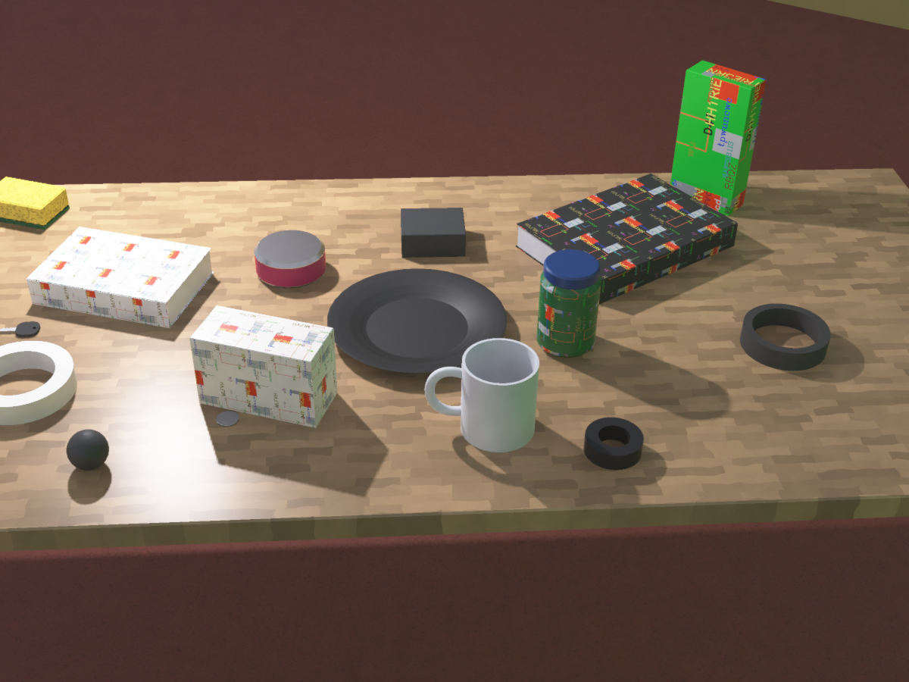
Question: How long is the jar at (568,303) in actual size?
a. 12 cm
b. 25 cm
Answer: a.

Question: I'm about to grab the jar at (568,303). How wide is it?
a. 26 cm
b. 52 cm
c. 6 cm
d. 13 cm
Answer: c.

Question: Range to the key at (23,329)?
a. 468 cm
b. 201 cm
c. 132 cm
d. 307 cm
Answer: c.

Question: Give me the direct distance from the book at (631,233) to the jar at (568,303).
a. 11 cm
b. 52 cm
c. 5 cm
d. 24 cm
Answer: d.

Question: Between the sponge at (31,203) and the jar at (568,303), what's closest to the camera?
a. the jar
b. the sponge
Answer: a.

